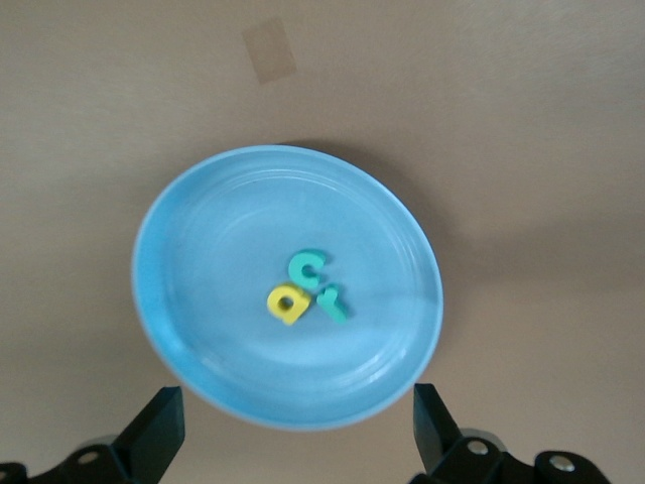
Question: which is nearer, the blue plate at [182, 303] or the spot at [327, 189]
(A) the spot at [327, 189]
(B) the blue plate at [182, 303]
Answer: (A) the spot at [327, 189]

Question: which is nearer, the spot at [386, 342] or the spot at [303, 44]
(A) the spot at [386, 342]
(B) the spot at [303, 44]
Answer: (B) the spot at [303, 44]

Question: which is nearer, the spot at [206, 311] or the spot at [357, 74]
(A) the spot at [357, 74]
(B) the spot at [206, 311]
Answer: (A) the spot at [357, 74]

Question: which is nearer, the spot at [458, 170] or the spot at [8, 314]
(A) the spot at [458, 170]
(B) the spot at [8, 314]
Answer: (A) the spot at [458, 170]

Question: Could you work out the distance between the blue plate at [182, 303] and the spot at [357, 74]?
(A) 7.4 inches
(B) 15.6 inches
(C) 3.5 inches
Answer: (A) 7.4 inches

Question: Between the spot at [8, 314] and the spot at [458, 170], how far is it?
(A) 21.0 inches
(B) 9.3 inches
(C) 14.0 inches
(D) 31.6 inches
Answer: (C) 14.0 inches

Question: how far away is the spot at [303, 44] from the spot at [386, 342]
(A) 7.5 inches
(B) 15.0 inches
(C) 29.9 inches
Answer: (A) 7.5 inches

